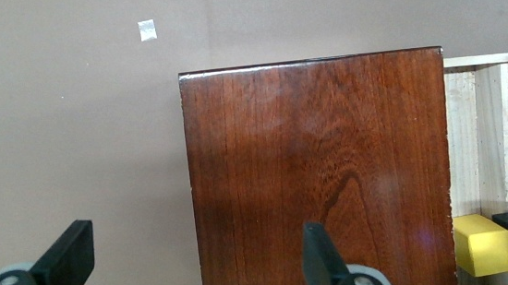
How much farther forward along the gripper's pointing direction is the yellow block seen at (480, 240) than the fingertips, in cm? Approx. 23 centimeters.
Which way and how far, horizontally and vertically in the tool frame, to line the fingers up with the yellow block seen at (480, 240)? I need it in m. Right 0.31 meters / down 0.12 meters.
